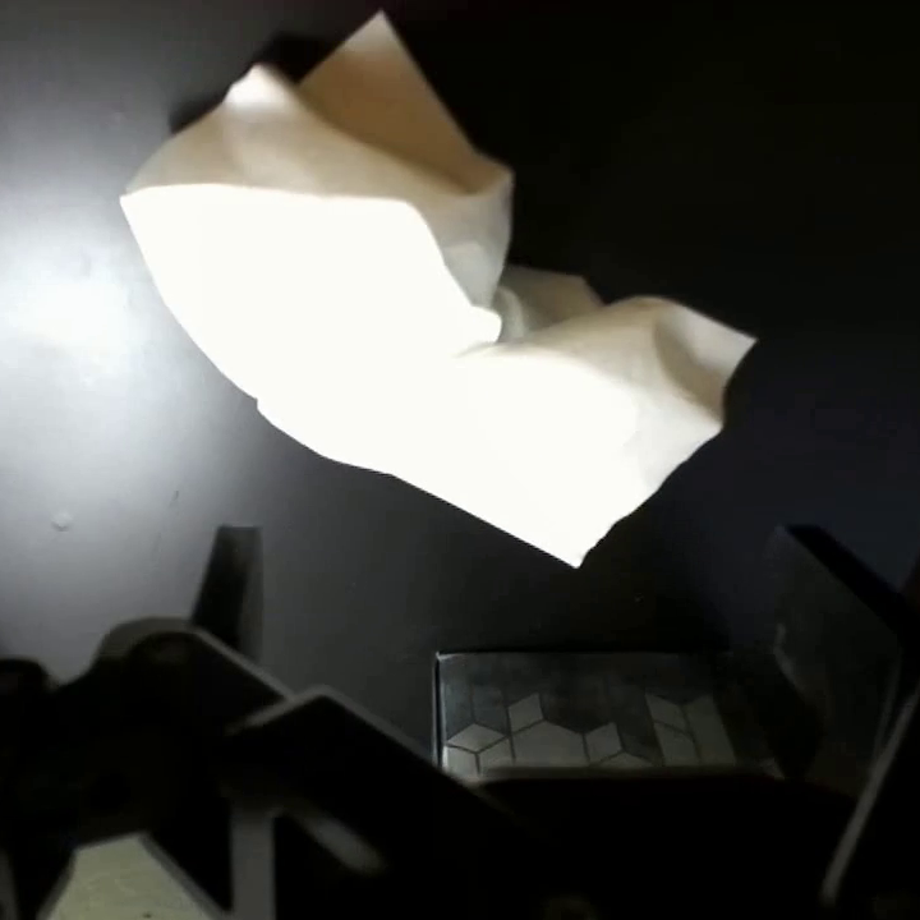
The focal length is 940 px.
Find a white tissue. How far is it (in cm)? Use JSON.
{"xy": [452, 372], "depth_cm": 25.5}
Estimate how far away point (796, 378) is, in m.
0.291
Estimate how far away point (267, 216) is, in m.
0.228
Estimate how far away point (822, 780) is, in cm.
39.3
